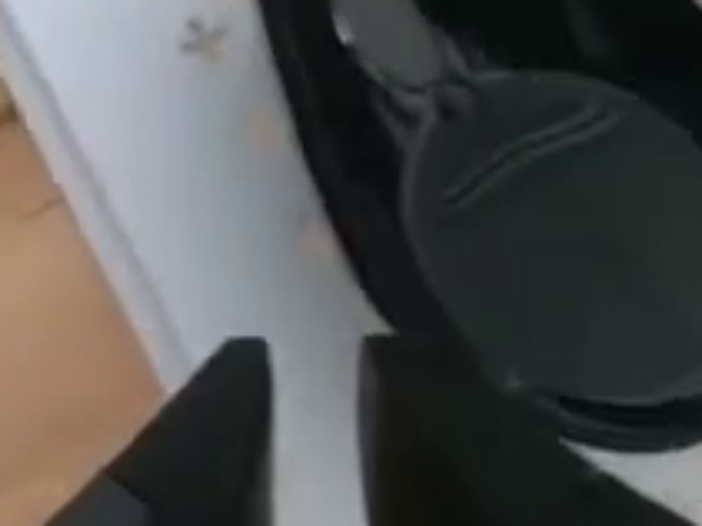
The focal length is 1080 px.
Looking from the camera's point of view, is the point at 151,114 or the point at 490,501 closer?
the point at 490,501

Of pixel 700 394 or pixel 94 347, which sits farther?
pixel 94 347

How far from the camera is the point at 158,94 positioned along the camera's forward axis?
0.484 ft

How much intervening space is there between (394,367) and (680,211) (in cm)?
4.4

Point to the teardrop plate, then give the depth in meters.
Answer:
(547, 198), 0.120 meters

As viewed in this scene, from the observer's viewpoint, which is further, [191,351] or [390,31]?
[191,351]

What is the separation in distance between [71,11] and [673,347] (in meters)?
0.09

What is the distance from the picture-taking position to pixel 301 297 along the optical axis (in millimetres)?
142

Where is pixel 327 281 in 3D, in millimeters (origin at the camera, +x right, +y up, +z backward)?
(-4, -2, -141)

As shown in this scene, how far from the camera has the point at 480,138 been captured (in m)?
0.12

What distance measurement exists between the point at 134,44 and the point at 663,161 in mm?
73

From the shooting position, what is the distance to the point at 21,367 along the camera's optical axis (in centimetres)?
27.1

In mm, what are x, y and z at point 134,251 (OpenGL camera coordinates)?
(-30, 2, -146)

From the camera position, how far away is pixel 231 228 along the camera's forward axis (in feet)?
0.47

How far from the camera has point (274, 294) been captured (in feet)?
0.47

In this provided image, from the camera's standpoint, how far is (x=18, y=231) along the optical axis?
0.28m

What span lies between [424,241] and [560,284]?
0.60 inches

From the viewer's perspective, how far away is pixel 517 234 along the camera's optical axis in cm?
11.8
